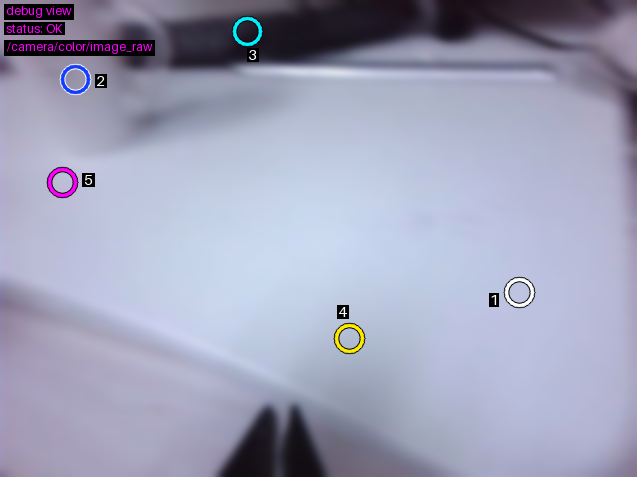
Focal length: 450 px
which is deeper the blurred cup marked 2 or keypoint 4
the blurred cup marked 2
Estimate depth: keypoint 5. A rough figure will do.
35 centimeters
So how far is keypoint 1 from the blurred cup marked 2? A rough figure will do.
33 centimeters
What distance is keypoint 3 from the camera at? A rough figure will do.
52 centimeters
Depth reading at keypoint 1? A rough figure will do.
19 centimeters
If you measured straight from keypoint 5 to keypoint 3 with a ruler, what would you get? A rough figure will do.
28 centimeters
